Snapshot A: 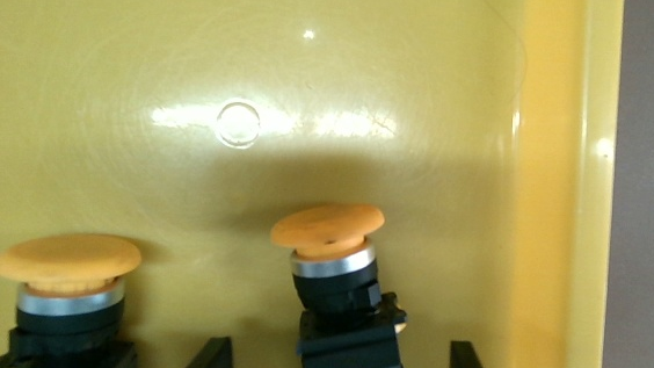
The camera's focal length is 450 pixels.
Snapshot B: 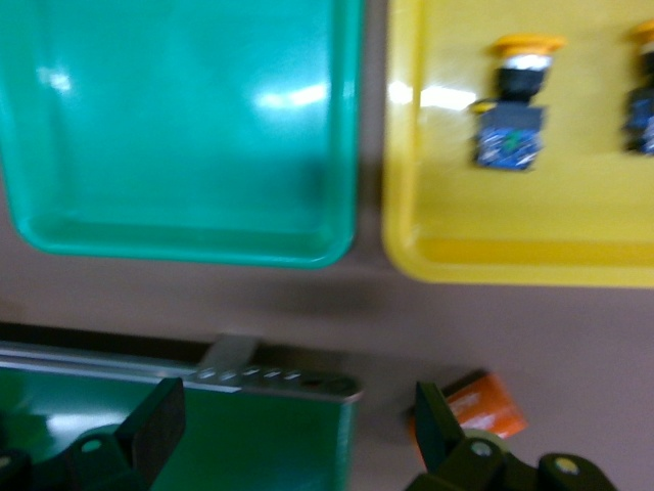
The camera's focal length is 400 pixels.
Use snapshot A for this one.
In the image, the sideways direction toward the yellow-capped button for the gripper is left.
